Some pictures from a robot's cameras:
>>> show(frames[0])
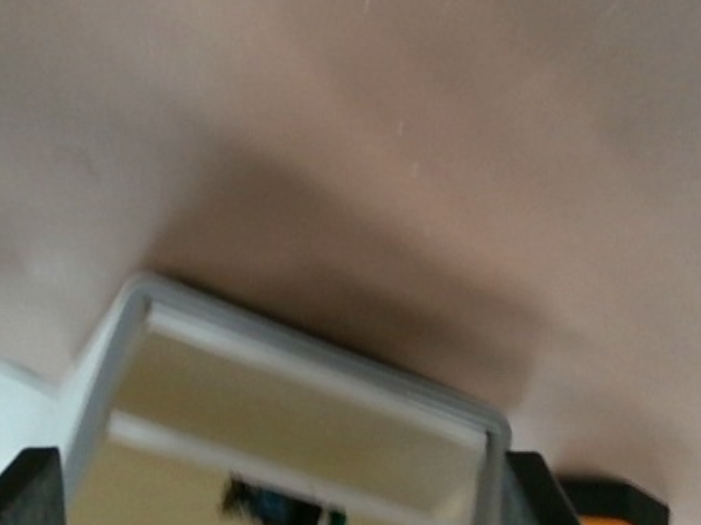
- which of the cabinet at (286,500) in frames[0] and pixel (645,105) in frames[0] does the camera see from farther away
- The cabinet at (286,500) in frames[0]
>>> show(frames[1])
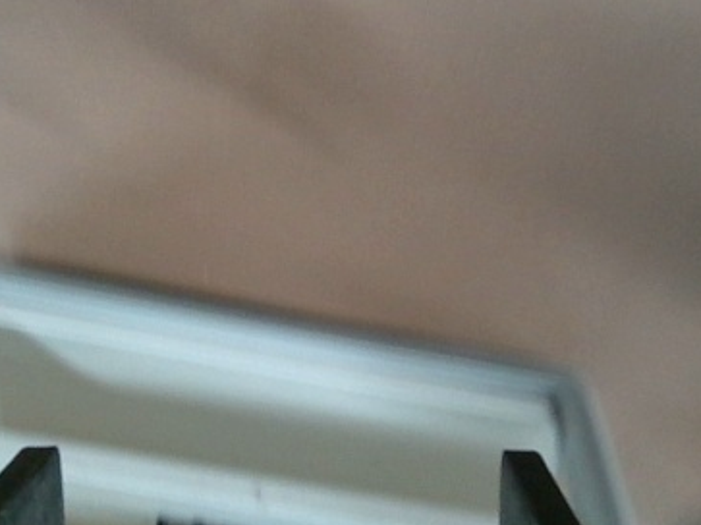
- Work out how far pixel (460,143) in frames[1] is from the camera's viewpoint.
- 28.2cm
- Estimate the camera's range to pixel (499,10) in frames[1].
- 25.1cm
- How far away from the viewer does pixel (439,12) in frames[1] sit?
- 25.3cm
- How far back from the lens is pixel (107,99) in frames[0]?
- 30.4cm
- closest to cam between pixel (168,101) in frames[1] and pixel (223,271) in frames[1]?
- Pixel (168,101) in frames[1]
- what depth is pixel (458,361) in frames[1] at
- 33.9cm
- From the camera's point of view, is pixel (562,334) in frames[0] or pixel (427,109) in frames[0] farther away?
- Pixel (562,334) in frames[0]
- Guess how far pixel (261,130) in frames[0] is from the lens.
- 29.5cm
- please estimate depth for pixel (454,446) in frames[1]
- 34.7cm
